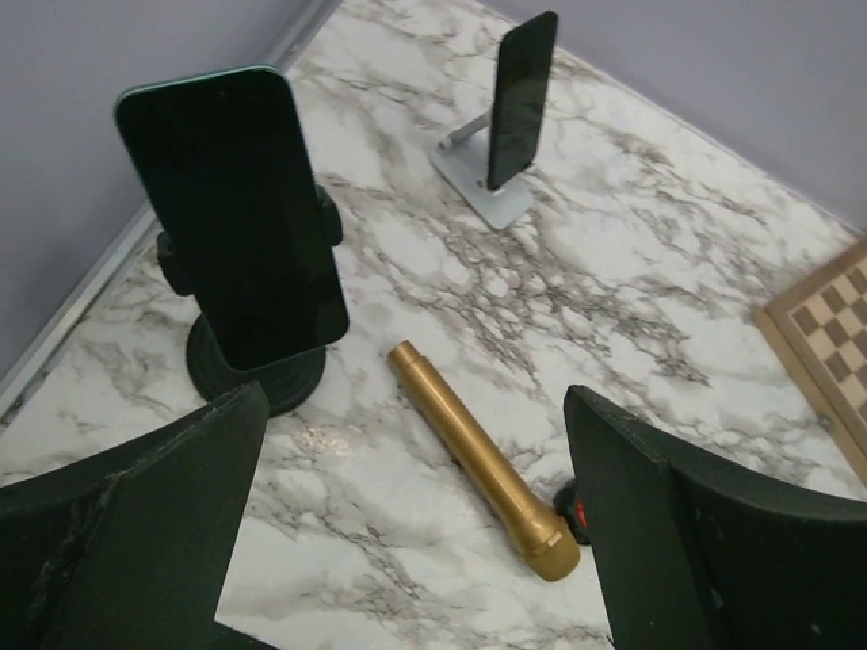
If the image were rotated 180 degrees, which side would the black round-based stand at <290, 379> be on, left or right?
Right.

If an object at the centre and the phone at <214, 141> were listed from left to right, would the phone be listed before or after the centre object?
Before.

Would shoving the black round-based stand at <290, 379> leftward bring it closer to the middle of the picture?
No.

